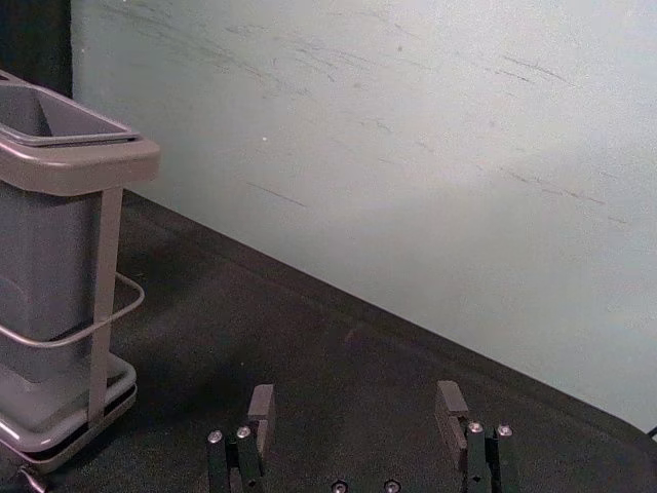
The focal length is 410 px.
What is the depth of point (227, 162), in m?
0.772
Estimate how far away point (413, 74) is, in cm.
62.0
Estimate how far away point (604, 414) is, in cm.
37.1
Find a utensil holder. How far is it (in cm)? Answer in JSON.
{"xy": [103, 167], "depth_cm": 14.5}
